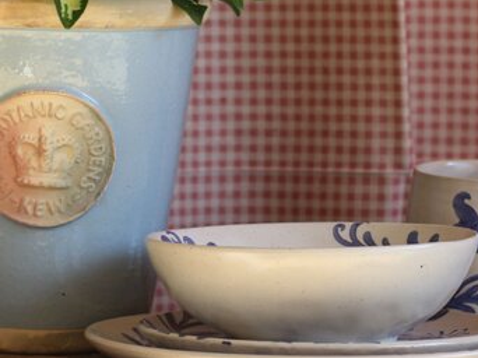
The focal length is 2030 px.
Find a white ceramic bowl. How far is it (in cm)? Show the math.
Position in the image: (312, 276)
Opposite edges: (161, 278), (466, 273)
Apparent span = sqrt((466 - 161)**2 + (278 - 273)**2) = 305 px
True span ~ 17.1 cm
Distance = focal length * true span / apparent span = 2030 * 17.1 / 305 = 113.8 cm
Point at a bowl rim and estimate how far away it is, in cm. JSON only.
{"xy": [336, 249], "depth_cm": 111.9}
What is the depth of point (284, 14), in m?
1.534
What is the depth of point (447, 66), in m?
1.537
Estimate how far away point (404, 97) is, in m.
1.517
